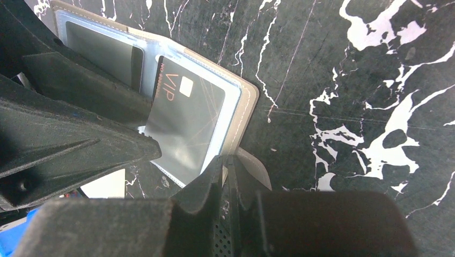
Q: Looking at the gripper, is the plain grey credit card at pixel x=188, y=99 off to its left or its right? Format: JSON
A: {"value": "left"}
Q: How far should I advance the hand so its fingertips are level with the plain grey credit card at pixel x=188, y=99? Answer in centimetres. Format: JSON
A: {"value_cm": 3}
